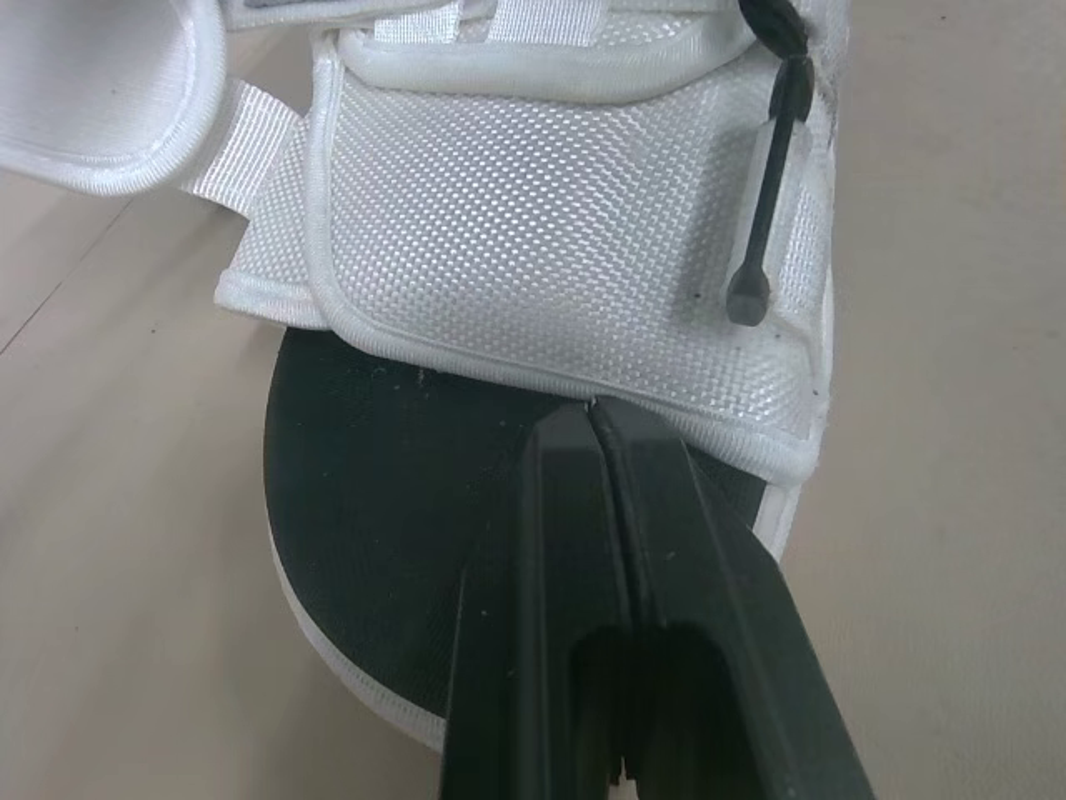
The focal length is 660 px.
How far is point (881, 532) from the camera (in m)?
0.100
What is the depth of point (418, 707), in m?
0.091
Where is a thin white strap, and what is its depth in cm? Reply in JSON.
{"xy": [254, 129], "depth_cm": 13.0}
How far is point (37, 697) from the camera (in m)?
0.119
